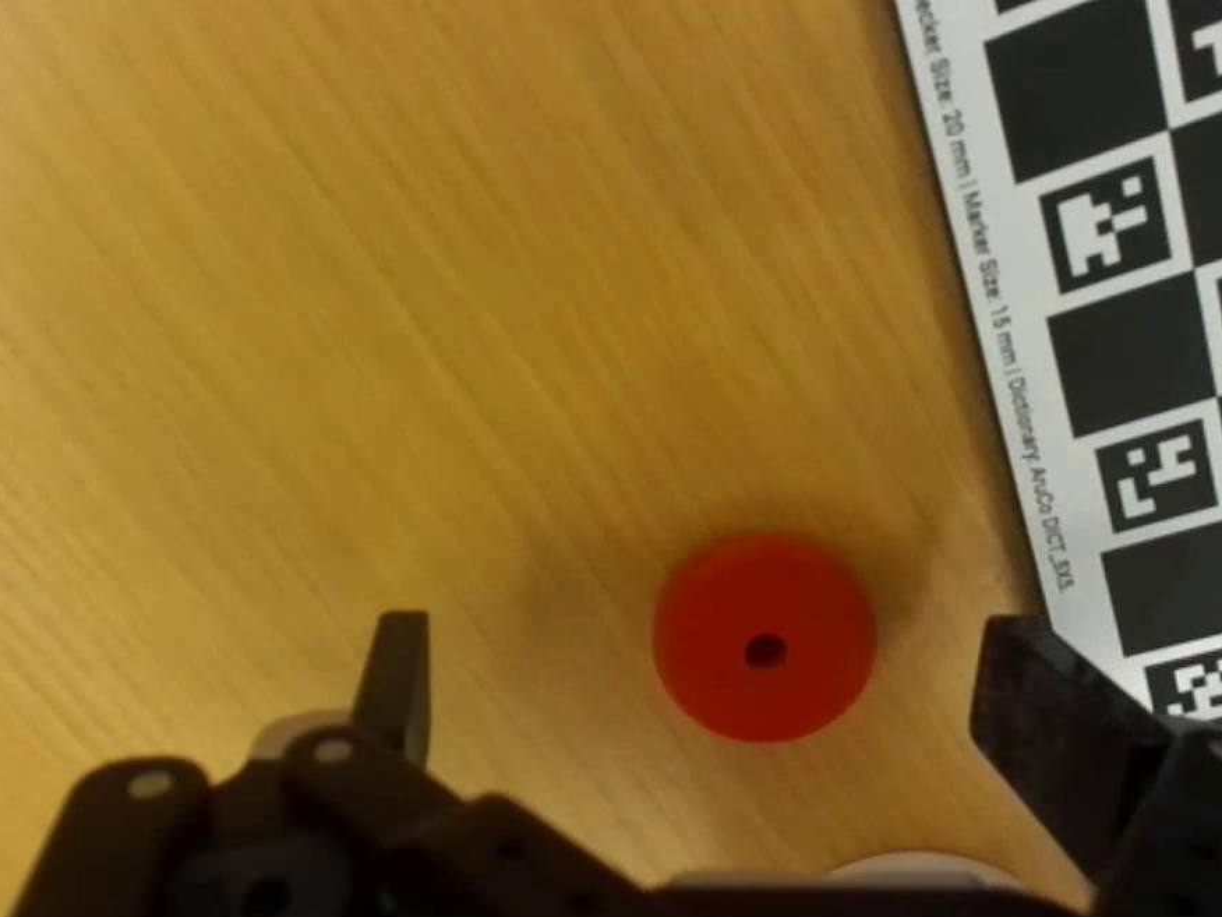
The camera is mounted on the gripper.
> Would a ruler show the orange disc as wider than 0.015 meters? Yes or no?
yes
